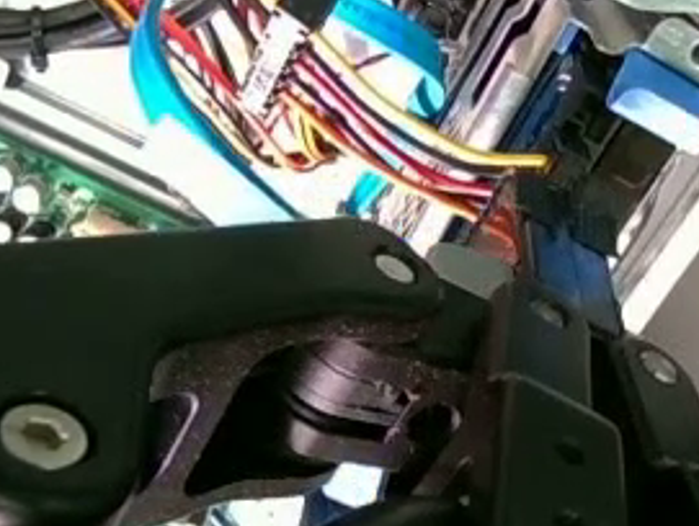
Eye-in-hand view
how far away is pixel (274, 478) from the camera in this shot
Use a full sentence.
The camera sees pixel (274, 478) at a depth of 10.6 cm.

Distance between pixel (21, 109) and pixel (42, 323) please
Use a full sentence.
Going straight from pixel (21, 109) to pixel (42, 323) covers 26.2 cm.

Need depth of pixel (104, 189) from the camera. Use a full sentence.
Measured from the camera, pixel (104, 189) is 32.9 cm away.

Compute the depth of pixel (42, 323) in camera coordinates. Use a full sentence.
The distance between the lens and pixel (42, 323) is 8.2 cm.

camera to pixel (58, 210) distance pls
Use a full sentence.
The distance between the lens and pixel (58, 210) is 33.0 cm.

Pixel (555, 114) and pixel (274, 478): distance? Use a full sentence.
The real-world distance between pixel (555, 114) and pixel (274, 478) is approximately 8.7 cm.

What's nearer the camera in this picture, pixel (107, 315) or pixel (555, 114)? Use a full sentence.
Of pixel (107, 315) and pixel (555, 114), nearest the camera position is pixel (107, 315).

